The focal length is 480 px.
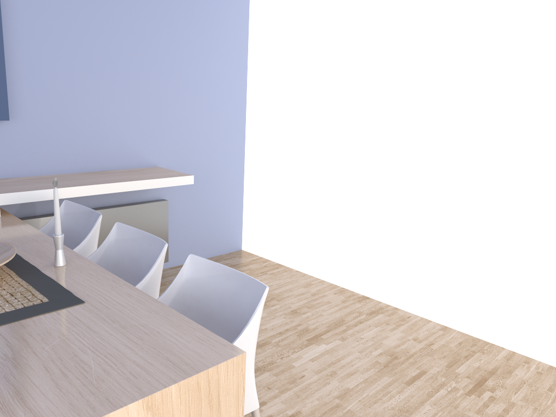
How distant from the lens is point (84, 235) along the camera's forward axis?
2601mm

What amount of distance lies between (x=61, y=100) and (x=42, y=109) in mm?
133

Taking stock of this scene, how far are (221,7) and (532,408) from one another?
3413mm

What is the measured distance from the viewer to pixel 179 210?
3.91 m

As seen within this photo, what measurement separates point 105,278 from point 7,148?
5.39ft

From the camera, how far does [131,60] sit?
3.38 m

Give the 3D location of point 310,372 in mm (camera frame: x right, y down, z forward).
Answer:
(173, 863, 2529)

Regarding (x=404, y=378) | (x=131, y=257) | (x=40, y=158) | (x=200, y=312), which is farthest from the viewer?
(x=40, y=158)

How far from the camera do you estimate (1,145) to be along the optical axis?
9.51 ft

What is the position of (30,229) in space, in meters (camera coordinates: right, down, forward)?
(-1.20, 0.10, 2.33)

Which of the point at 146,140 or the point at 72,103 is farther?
the point at 146,140

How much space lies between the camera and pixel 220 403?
1.28 m

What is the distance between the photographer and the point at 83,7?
3.09 meters

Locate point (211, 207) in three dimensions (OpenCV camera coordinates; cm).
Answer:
(-57, -1, 415)

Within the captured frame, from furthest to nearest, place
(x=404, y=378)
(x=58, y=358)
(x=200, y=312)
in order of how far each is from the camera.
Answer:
(x=404, y=378) → (x=200, y=312) → (x=58, y=358)

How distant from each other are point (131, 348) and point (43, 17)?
2464 mm

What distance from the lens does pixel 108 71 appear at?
328cm

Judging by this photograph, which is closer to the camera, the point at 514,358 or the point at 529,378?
the point at 529,378

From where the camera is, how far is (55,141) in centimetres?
311

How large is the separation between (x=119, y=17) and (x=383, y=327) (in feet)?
8.86

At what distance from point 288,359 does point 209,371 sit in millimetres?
1495

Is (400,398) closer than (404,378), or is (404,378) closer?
(400,398)

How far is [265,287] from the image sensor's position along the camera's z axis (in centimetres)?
159
